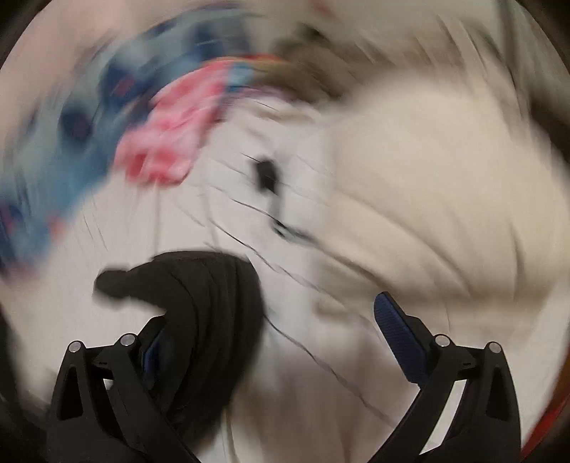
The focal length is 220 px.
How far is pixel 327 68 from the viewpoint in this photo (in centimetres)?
35.5

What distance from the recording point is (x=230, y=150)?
35.2 centimetres

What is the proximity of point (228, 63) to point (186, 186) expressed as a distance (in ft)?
1.485

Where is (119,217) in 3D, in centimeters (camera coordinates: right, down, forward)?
(-35.5, -3.3, 37.5)

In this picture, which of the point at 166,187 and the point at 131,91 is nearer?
the point at 166,187

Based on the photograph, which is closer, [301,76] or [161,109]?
[301,76]

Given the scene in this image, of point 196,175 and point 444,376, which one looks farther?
point 196,175

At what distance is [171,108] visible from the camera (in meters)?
0.460

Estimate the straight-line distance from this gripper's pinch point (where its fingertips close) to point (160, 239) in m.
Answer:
0.250

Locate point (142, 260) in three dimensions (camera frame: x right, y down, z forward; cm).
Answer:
(-21.2, 4.3, 27.8)

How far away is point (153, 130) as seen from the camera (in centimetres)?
42.4

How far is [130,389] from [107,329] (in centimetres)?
29.3

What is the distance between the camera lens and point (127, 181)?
0.443 metres

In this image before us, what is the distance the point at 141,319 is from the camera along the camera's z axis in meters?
0.210

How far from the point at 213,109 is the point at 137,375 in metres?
0.553

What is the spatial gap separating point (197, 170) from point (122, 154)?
0.311 meters

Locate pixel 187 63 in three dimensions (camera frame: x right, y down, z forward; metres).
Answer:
(-0.349, -0.609, 0.558)

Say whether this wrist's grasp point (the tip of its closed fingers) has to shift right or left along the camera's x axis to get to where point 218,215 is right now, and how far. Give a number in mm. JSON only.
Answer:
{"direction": "left", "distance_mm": 86}

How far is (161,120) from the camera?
0.438 m

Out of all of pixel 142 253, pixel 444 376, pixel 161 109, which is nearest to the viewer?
pixel 444 376

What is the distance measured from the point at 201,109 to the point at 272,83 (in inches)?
7.72

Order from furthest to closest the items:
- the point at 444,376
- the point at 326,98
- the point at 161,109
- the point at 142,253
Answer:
the point at 161,109 → the point at 326,98 → the point at 142,253 → the point at 444,376

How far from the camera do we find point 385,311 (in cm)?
9.7

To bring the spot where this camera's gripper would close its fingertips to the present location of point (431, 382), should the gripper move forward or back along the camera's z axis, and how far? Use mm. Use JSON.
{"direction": "back", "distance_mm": 85}

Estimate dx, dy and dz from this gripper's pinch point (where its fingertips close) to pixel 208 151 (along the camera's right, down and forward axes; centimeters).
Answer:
(-14.6, -19.0, 25.4)

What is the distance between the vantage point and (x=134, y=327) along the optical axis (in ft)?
0.676

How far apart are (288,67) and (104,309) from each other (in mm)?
594
